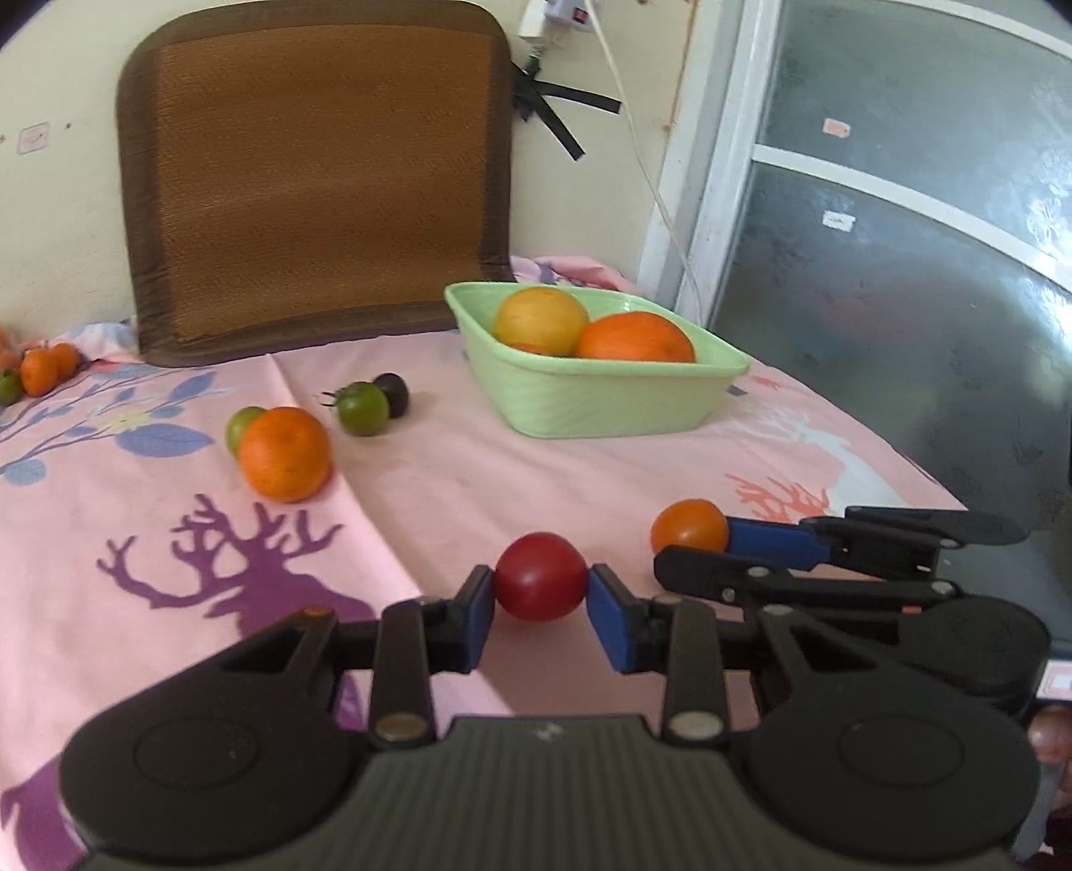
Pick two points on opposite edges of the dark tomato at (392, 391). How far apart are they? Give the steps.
Actual size ≈ 2.6 cm
Opposite edges: (383, 373), (405, 414)
Apparent size = sqrt((405 - 383)^2 + (414 - 373)^2) = 47 px
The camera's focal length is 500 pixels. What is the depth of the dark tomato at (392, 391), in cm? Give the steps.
Distance from the camera = focal length * actual size / apparent size = 500 * 2.6 / 47 = 27.7 cm
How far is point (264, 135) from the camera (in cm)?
31.2
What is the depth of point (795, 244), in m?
0.52
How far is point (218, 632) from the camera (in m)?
0.14
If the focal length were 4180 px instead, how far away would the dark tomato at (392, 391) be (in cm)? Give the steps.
Distance from the camera = focal length * actual size / apparent size = 4180 * 2.6 / 47 = 231.2 cm
